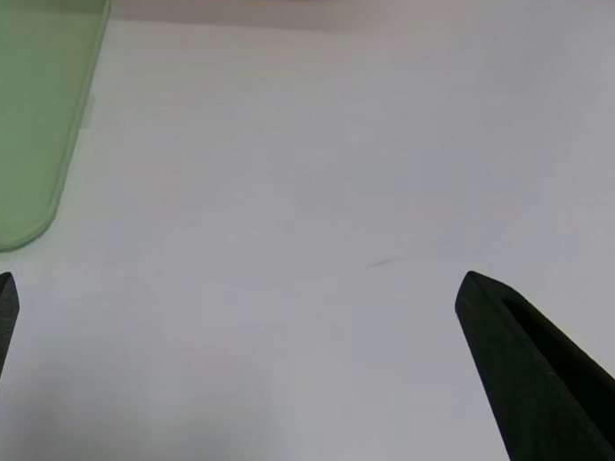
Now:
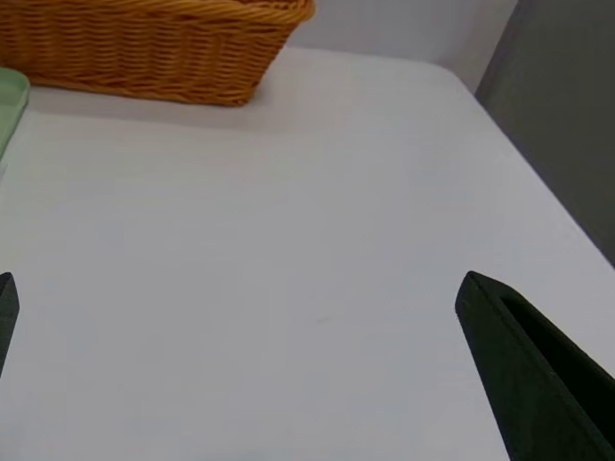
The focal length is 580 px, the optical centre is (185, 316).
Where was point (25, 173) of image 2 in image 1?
[112, 104]
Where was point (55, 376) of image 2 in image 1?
[145, 325]
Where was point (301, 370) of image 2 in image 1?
[351, 322]
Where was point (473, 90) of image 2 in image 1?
out of view
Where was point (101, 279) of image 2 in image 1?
[183, 226]
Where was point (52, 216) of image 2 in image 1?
[139, 157]
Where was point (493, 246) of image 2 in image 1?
[570, 181]
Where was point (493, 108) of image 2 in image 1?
out of view
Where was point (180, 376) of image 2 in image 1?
[246, 326]
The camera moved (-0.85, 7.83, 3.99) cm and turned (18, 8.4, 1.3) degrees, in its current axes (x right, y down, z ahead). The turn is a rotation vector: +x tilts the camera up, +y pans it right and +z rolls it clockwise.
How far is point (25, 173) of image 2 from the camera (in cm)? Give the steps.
Match in image 1: (112, 104)
Lens distortion: small
With the camera's turn undone = (112, 104) rotated by (-18, -8.4, -1.3) degrees = (27, 295)
Disparity in y = 295 - 173 = 122 px
Pixels from centre = 295 - 316 = -21 px
Depth = (focal length * move down - pixels from centre * move ahead) / disparity = (580 * 7.83 - (-21) * 3.99) / 122 = (4541.4 - (-83.79)) / 122 = 4625.19 / 122 = 37.9 cm
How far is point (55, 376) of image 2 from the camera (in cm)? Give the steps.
Match in image 1: (145, 325)
Lens distortion: small
With the camera's turn undone = (145, 325) rotated by (-18, -8.4, -1.3) degrees = (55, 519)
Disparity in y = 519 - 376 = 143 px
Pixels from centre = 519 - 316 = 203 px
Depth = (focal length * move down - pixels from centre * move ahead) / disparity = (580 * 7.83 - 203 * 3.99) / 143 = (4541.4 - 809.97) / 143 = 3731.43 / 143 = 26.1 cm
